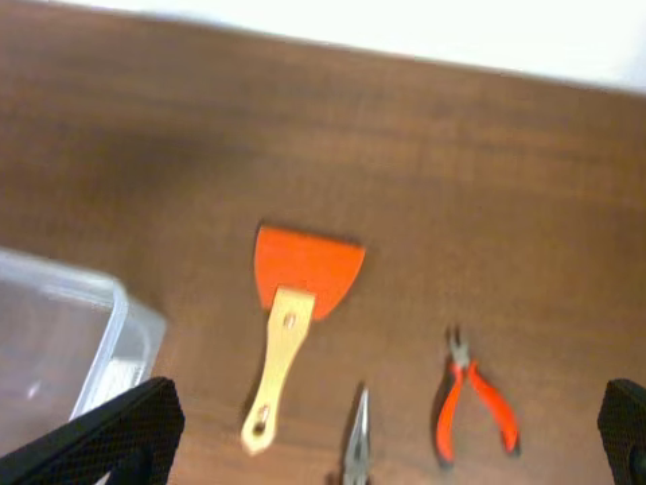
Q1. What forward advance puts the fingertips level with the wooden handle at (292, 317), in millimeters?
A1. I'd say 242 mm.

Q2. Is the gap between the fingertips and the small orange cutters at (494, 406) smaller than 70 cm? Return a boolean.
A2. true

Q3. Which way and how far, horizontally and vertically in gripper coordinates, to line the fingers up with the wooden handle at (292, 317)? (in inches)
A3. Go 3.3 in left and 5.7 in down.

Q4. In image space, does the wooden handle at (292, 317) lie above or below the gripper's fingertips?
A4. The wooden handle at (292, 317) appears above the gripper's fingertips in the image.

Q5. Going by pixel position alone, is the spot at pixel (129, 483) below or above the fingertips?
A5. The spot at pixel (129, 483) appears below the fingertips in the image.

